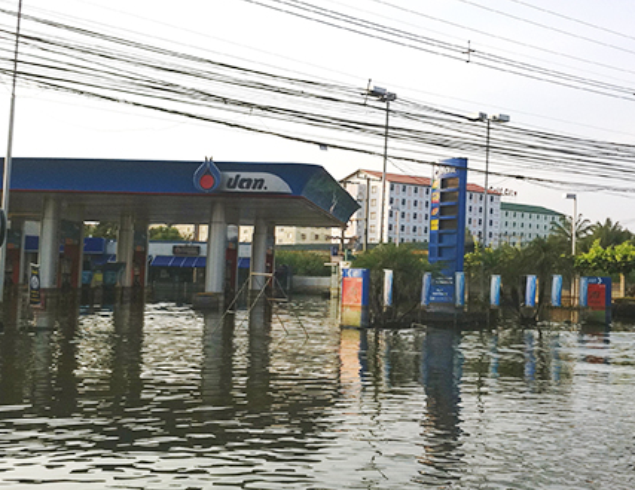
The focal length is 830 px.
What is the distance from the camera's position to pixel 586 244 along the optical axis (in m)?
69.9

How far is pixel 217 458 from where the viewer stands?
8920mm

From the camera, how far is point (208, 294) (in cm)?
3973

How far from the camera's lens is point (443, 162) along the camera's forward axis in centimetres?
3579

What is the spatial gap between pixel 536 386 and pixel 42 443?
9.63 meters

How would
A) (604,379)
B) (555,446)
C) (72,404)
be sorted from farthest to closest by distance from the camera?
(604,379)
(72,404)
(555,446)

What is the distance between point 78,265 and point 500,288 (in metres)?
28.4

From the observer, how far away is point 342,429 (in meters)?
10.8

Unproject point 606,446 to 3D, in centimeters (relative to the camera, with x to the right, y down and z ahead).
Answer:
(357, 250, 1016)

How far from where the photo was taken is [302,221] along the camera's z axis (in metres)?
56.5

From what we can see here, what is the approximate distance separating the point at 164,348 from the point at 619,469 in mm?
13784

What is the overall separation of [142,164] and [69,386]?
2475cm

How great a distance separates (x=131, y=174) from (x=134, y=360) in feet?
69.5

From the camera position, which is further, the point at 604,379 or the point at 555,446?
the point at 604,379

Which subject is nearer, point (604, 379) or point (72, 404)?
point (72, 404)

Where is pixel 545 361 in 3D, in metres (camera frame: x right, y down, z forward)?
(5.71, 2.93, 20.64)

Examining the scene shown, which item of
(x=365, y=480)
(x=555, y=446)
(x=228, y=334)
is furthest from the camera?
(x=228, y=334)

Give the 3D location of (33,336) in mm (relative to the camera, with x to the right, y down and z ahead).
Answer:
(-7629, 2458, 22476)

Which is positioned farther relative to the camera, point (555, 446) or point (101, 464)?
point (555, 446)

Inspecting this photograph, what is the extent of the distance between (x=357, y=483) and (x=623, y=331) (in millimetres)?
29347

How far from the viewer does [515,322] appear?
124 ft

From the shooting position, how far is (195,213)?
51.1 metres

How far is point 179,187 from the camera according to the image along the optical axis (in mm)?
37873
